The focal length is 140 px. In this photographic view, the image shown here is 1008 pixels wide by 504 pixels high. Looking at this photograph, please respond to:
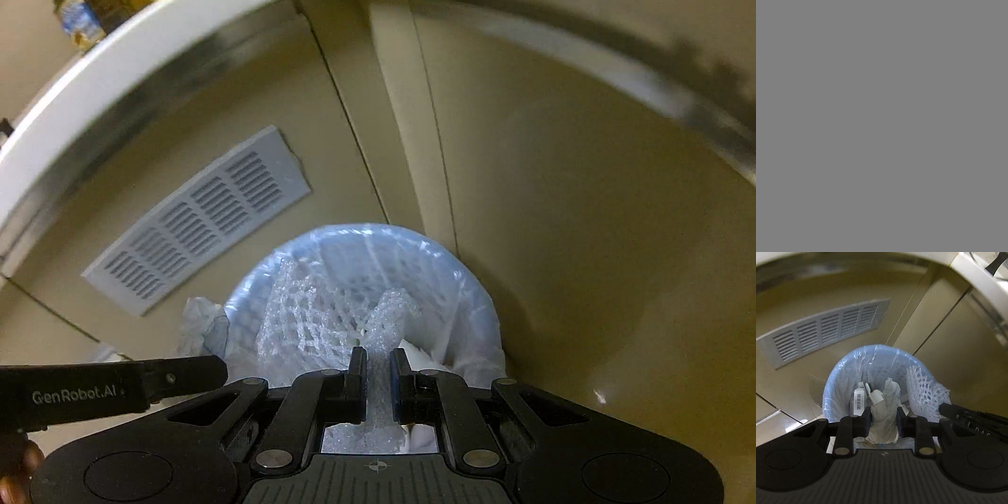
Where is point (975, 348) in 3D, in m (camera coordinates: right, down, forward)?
(0.185, -0.058, 0.239)

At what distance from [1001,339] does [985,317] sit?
0.05m

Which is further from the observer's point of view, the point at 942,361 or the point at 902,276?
the point at 942,361

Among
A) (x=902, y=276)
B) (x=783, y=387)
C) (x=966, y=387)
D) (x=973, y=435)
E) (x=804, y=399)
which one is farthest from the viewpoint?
(x=804, y=399)

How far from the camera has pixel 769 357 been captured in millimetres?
164

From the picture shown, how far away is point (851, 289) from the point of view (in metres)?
0.16

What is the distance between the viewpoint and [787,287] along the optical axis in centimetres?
10.2

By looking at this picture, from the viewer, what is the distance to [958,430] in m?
0.08

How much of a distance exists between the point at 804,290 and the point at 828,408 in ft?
0.58

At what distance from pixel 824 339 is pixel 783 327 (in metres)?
0.08

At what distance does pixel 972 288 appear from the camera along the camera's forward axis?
178 mm

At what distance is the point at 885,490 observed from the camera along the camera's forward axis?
39 mm

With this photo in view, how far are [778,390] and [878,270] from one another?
11.33 inches

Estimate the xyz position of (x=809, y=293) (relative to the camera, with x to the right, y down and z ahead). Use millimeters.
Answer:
(-82, -95, 128)

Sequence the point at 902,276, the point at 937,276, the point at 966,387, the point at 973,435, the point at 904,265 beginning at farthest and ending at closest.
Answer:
the point at 966,387
the point at 937,276
the point at 902,276
the point at 904,265
the point at 973,435

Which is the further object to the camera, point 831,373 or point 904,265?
point 831,373

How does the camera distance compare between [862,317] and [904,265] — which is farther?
[862,317]

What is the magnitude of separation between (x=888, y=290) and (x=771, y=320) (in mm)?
179

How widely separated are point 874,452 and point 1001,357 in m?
0.27

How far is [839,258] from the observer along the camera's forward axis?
0.348ft

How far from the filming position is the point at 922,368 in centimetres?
31.6

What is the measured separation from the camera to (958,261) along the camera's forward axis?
0.16 m

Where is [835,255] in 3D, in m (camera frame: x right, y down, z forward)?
(-0.047, -0.122, 0.100)
